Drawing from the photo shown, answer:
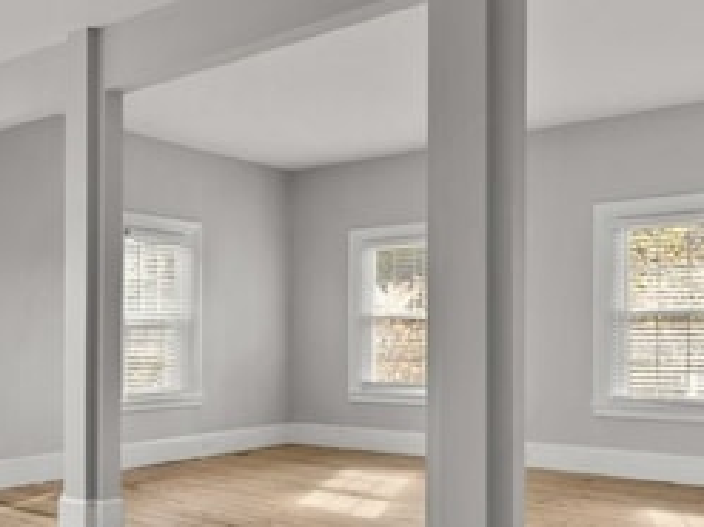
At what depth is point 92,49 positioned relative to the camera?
4.56 meters

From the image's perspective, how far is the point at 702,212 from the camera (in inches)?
272

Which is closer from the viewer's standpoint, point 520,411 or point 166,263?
point 520,411

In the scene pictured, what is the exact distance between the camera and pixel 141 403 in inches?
276

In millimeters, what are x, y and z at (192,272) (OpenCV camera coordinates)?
(-1485, 81, 7632)

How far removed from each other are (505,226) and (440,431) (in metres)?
0.81

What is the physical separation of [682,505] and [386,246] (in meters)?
3.44

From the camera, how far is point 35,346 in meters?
5.98

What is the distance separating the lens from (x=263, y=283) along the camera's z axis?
335 inches

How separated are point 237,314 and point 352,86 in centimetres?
294

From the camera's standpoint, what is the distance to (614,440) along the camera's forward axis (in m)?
7.09

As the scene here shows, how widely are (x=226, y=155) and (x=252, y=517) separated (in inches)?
154

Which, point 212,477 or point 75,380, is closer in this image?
point 75,380

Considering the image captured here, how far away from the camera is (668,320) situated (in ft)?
22.9

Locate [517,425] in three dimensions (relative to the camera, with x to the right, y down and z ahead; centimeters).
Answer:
(58, 61, 326)

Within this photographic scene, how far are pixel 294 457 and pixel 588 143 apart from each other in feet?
11.9

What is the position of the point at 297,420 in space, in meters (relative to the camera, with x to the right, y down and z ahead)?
(-0.59, 1.63, 8.66)

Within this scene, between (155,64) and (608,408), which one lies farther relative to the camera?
(608,408)

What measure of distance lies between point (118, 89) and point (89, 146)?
0.35 metres

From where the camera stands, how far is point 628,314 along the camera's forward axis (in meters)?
7.12

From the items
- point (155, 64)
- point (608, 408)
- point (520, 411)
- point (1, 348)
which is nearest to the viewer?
point (520, 411)

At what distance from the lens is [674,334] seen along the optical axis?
22.9 ft

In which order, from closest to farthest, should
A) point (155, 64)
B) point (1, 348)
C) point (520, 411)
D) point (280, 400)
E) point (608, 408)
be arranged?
point (520, 411) → point (155, 64) → point (1, 348) → point (608, 408) → point (280, 400)
